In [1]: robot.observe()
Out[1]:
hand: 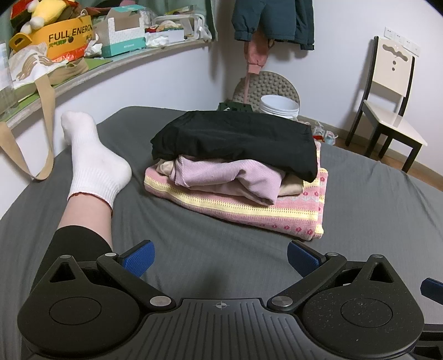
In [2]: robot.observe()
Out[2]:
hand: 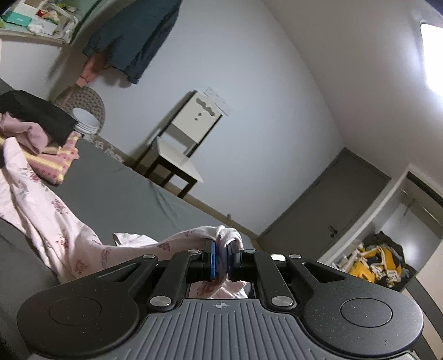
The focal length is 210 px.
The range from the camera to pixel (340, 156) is 2.692 meters.
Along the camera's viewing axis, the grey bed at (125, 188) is 0.563 meters out.
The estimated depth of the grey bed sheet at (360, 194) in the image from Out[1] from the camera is 0.334 meters.
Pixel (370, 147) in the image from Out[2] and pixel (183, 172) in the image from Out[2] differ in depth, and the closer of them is pixel (183, 172) in the image from Out[2].
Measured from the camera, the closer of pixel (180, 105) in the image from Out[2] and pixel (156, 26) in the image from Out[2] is pixel (156, 26) in the image from Out[2].
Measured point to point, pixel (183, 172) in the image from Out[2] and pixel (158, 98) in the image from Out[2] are 0.693 meters apart.
